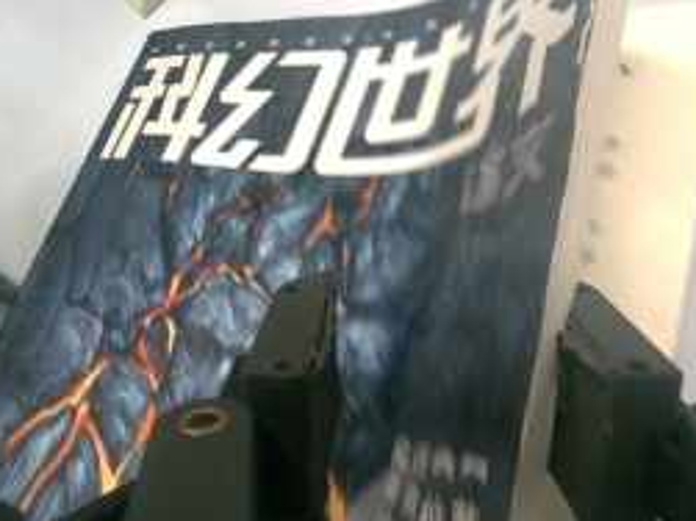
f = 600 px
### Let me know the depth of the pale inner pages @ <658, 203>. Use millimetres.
Somewhere near 123 mm.

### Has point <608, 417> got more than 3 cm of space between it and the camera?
Yes.

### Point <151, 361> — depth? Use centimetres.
Maybe 16.6 cm.

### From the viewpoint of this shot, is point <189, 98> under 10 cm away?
No.

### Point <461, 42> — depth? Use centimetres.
About 16.1 cm.

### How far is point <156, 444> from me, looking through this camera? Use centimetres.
Around 6.8 cm.

